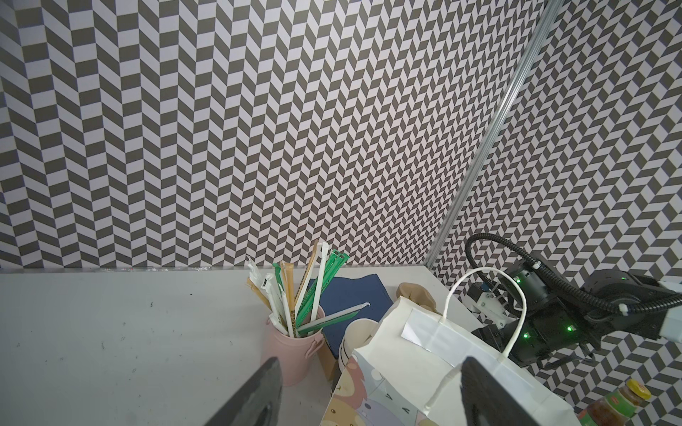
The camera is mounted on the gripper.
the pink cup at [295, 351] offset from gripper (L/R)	11 cm left.
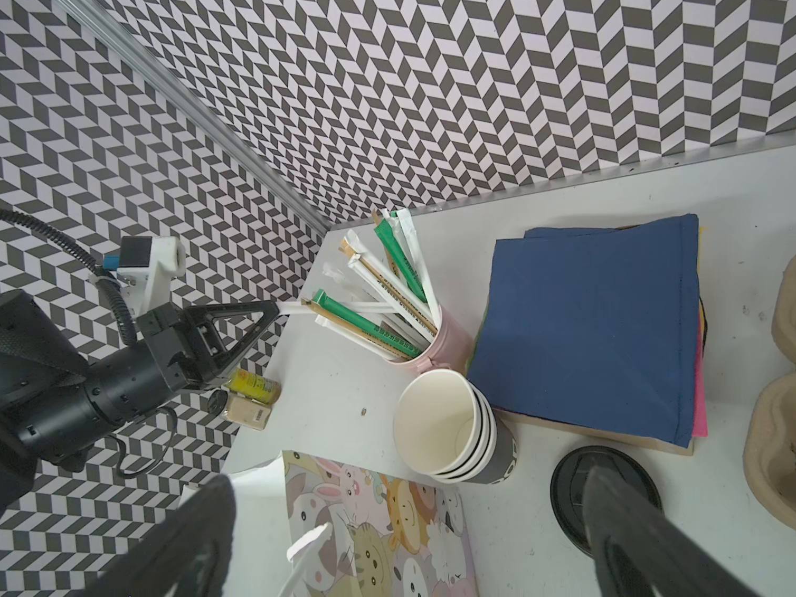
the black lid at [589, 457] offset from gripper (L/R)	19 cm right.
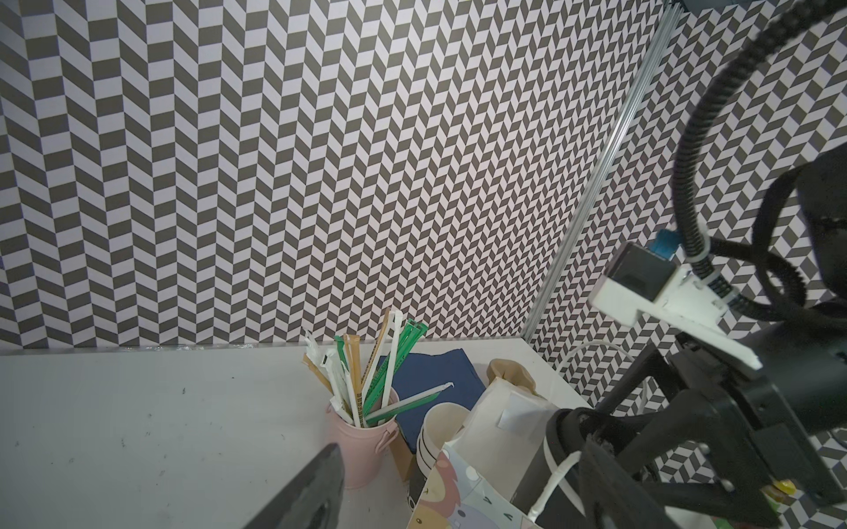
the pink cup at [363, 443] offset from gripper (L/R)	11 cm left.
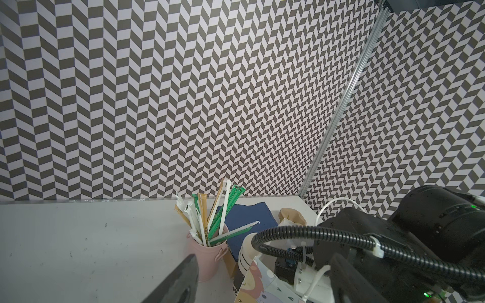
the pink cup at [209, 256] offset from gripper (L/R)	11 cm left.
